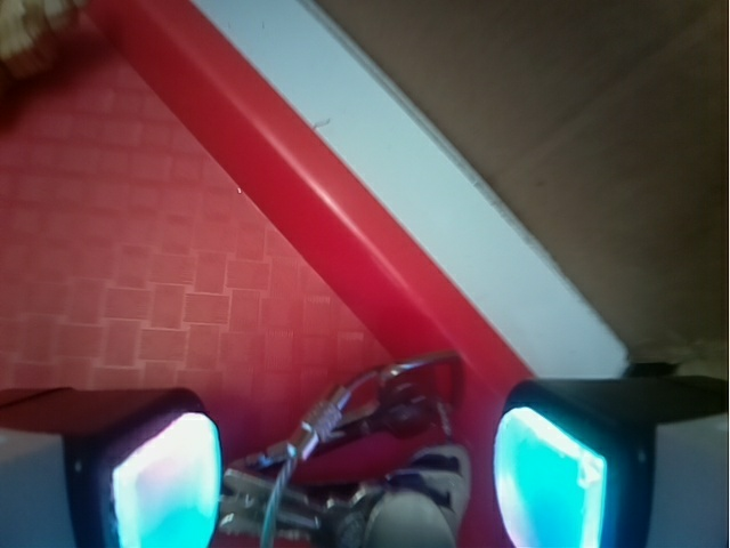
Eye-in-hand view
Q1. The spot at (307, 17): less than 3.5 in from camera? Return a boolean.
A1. False

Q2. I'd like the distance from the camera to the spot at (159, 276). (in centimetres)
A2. 8.3 cm.

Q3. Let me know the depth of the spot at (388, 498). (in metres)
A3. 0.073 m.

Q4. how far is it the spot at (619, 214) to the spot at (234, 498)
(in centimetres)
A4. 10.7 cm.

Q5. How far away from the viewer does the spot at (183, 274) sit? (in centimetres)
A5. 8.4 cm.

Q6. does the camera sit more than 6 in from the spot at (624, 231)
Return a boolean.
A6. False

